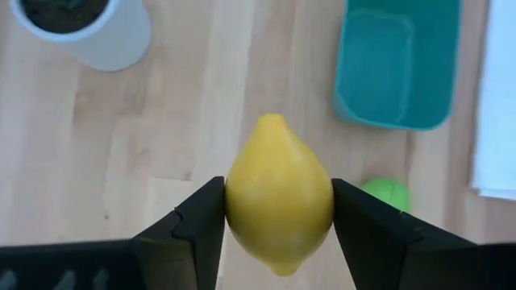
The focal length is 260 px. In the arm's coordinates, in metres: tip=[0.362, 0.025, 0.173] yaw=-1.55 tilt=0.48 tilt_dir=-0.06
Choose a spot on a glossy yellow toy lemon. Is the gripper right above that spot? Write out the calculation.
Glossy yellow toy lemon: at (278, 185)
Spot straight below the gripper: (284, 193)
Offset right in the image ≈ -0.005 m
Offset up in the image ≈ 0.004 m
Image right, in the arm's axes = (cos(yaw), sin(yaw)) = (cos(-1.55), sin(-1.55)) = (0.021, -1.000)
Image up, in the arm's axes = (-sin(yaw), cos(yaw)) = (1.000, 0.021)
Move = offset right × image right + offset up × image up = -0.005 × (0.021, -1.000) + 0.004 × (1.000, 0.021) = (0.004, 0.005) m
Goal = tip + move = (0.362, 0.025) + (0.004, 0.005) = (0.366, 0.030) m
Length of the move = √(0.004² + 0.005²) = 0.006 m
Lined up (within 0.02 m)? 0.006 < 0.02, so yes
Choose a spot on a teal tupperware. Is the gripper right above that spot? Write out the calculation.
Teal tupperware: at (395, 81)
Spot straight below the gripper: (284, 193)
Offset right in the image ≈ 0.149 m
Offset up in the image ≈ 0.117 m
Image right, in the arm's axes = (cos(yaw), sin(yaw)) = (cos(-1.55), sin(-1.55)) = (0.021, -1.000)
Image up, in the arm's axes = (-sin(yaw), cos(yaw)) = (1.000, 0.021)
Move = offset right × image right + offset up × image up = 0.149 × (0.021, -1.000) + 0.117 × (1.000, 0.021) = (0.120, -0.147) m
Goal = tip + move = (0.362, 0.025) + (0.120, -0.147) = (0.482, -0.122) m
Length of the move = √(0.120² + (-0.147)²) = 0.190 m
Lined up (within 0.02 m)? 0.190 ≥ 0.02, so no
